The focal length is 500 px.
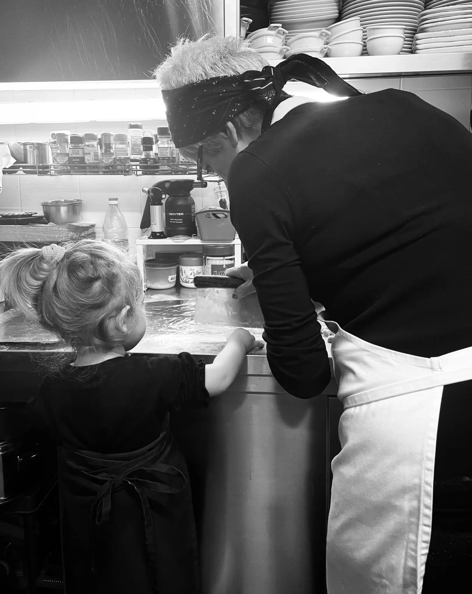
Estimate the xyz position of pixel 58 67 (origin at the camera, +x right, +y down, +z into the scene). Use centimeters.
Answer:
(-53, -68, 148)

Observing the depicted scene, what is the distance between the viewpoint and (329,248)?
75 centimetres

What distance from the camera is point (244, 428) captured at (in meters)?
1.18

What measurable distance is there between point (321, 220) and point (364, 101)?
0.20m

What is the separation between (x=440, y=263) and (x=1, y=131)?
188 cm

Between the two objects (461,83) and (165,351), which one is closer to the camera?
(165,351)

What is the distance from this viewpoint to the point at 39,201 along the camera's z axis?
81.1 inches

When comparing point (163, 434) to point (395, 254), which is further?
point (163, 434)

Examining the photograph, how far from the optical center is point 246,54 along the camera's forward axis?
0.88 meters

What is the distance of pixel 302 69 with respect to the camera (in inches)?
35.4

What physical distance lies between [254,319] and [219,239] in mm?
451

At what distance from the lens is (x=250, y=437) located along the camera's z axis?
1.18m

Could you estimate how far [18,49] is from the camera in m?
1.49

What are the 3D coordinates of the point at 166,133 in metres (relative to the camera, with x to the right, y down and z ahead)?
(-0.22, -0.52, 1.61)

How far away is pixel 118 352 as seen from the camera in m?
1.00

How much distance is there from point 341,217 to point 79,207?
1.44 meters

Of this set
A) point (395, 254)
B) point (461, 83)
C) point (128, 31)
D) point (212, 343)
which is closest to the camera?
point (395, 254)

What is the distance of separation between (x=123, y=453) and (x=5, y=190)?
4.97ft

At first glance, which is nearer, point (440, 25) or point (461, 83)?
point (440, 25)

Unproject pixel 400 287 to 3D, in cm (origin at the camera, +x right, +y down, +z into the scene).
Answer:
(24, -1, 74)

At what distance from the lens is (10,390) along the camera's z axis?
1.17m

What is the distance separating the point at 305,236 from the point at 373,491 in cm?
41

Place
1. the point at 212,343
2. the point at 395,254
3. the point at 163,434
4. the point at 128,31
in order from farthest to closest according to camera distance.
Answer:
the point at 128,31 → the point at 212,343 → the point at 163,434 → the point at 395,254
